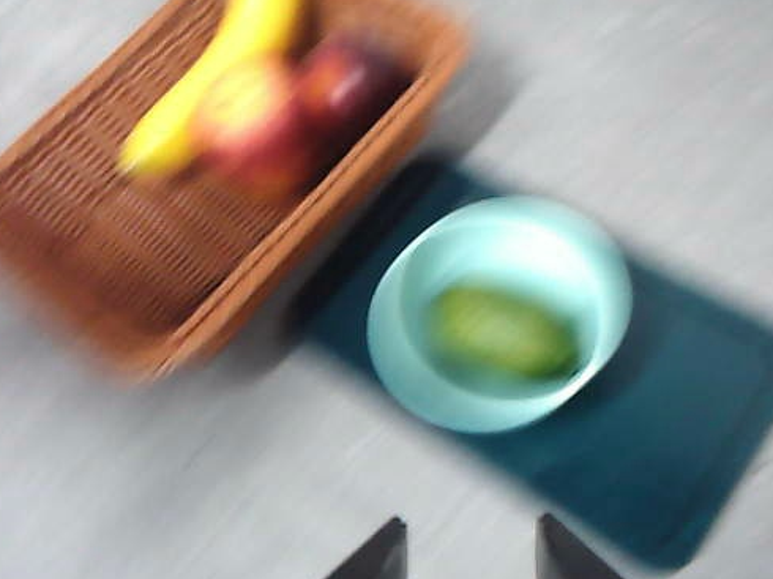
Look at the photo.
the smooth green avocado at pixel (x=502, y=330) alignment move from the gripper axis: 1.6 cm to the right, 3.8 cm down
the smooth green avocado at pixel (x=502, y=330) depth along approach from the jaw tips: 23.1 cm
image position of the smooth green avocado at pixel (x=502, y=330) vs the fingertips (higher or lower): higher
